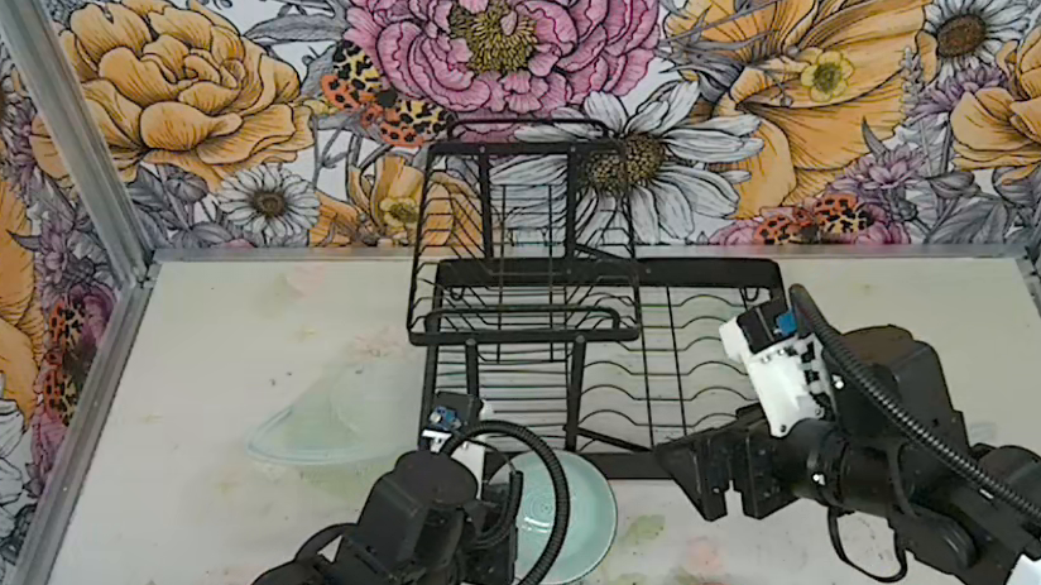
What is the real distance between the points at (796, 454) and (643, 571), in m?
0.336
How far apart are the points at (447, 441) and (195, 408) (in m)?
0.520
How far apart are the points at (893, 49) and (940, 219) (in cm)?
28.8
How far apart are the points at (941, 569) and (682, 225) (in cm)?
76.0
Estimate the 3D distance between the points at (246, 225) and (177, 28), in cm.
29.0
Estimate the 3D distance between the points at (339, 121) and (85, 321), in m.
0.394
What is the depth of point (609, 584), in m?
0.951
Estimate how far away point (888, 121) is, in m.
1.132
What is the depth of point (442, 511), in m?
0.601
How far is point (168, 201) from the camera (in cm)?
122.0
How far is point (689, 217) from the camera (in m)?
1.244
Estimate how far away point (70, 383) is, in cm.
112.7
